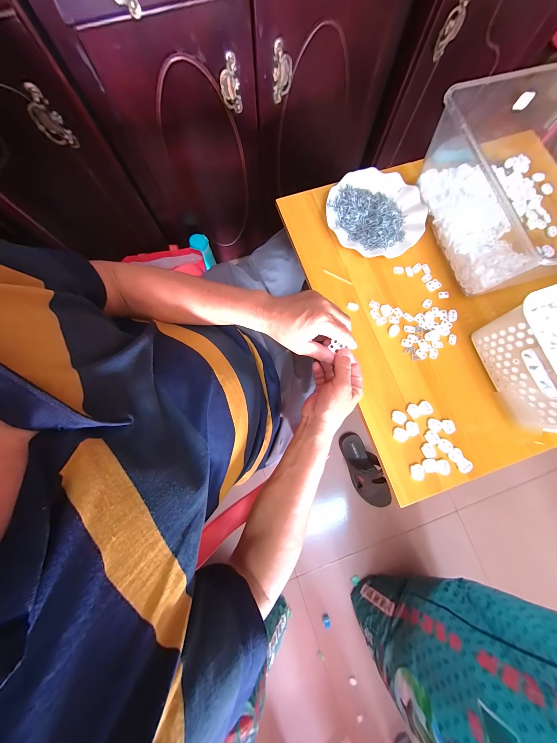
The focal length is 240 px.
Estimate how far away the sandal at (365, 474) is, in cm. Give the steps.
Edge pixels: (349, 431), (379, 507)
True span ≈ 28.0 cm
Span in pixels = √((379 − 349)² + (507 − 431)²) = 82 px
Depth = focal length × true span / span in pixels = 240 × 28.0 / 82 = 82.0 cm
